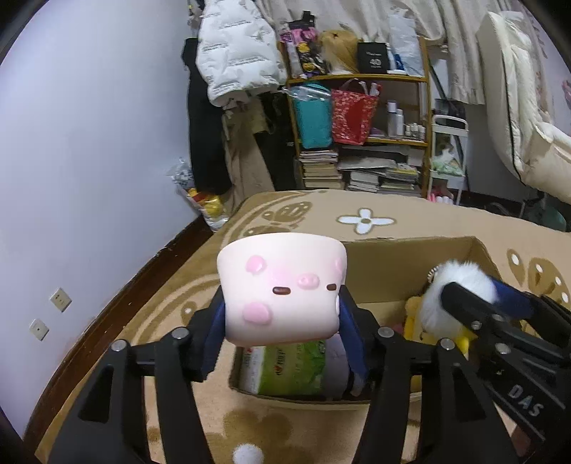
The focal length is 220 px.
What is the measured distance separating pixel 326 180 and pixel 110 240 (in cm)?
113.1

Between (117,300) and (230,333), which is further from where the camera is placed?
(117,300)

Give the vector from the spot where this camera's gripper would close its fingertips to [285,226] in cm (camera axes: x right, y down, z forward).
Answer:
(0.7, -4.9, 33.7)

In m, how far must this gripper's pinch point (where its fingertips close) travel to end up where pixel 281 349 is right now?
0.048

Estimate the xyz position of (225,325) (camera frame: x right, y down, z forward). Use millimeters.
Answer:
(-27, 44, 96)

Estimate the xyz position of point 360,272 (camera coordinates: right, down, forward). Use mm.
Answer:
(86, 43, 230)

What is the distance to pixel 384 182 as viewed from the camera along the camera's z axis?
3.491ft

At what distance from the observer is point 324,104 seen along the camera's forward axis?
856 millimetres

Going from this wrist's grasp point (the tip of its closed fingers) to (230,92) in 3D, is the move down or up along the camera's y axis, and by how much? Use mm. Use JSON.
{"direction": "up", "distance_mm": 547}

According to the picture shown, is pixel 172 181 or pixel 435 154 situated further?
pixel 172 181

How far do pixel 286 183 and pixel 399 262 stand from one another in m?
1.051

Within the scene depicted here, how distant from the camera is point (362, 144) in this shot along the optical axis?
2.979 feet

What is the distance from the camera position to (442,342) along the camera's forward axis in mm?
61

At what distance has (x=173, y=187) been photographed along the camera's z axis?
108.5 cm

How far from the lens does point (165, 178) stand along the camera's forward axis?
103.2 cm

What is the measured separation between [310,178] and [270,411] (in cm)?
108.6

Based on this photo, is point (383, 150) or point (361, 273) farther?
point (383, 150)

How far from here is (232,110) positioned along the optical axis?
896 mm

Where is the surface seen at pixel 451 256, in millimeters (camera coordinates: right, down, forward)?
(193, 27, 197)

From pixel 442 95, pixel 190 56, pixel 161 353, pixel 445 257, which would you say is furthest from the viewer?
pixel 442 95

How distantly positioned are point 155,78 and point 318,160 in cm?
99.8

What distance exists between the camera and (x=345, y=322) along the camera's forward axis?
0.091 meters

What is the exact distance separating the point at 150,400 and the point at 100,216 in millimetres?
905

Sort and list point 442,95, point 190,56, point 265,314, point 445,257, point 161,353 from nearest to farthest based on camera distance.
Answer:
point 161,353, point 265,314, point 445,257, point 190,56, point 442,95

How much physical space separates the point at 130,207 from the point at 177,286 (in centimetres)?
78.3

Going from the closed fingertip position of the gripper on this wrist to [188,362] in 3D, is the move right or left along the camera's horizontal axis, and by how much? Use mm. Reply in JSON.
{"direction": "left", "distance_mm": 32}

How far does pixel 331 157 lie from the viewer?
1037 millimetres
